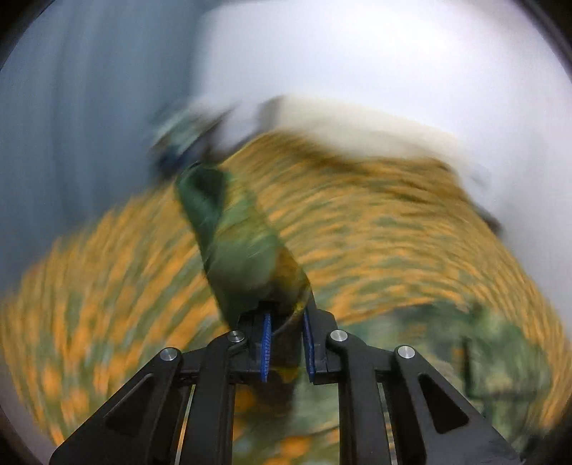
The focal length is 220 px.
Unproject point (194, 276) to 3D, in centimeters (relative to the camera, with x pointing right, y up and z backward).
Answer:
(-20.5, -9.3, -46.6)

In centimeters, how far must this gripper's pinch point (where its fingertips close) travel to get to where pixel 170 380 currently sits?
8.9

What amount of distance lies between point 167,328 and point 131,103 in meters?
1.53

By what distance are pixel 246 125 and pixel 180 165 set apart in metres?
0.70

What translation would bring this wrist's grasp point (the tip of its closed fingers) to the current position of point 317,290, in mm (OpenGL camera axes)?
(75, -86, -341)

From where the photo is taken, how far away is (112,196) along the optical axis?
1.16 meters

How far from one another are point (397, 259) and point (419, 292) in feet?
0.49

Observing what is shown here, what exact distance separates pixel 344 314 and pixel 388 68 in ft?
6.11

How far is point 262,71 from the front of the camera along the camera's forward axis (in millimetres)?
1526

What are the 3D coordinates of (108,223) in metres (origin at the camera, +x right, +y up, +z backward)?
(-0.592, 0.043, -0.562)

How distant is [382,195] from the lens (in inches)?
44.25

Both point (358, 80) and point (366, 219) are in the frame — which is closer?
point (366, 219)

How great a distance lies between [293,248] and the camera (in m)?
0.61

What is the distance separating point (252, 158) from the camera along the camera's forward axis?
1.41m

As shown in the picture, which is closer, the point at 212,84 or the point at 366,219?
the point at 366,219

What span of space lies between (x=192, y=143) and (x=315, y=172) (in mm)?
1148

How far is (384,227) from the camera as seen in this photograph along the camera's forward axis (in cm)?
80.4

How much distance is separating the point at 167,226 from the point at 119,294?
11.66 inches

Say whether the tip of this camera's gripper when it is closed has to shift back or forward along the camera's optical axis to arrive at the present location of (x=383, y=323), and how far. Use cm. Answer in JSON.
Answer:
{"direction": "forward", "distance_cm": 25.6}

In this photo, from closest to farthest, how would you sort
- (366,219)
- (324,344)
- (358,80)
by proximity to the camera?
(324,344) < (366,219) < (358,80)

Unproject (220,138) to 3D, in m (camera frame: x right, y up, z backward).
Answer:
(-0.637, 0.972, -1.967)

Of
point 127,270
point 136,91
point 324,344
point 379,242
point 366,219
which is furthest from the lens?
point 136,91

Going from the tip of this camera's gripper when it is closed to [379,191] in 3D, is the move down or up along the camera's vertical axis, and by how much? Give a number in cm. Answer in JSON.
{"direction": "up", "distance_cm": 29.2}

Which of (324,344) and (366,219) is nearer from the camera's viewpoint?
(324,344)

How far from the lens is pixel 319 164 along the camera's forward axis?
50.57 inches

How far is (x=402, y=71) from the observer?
1201 mm

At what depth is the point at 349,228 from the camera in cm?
76.0
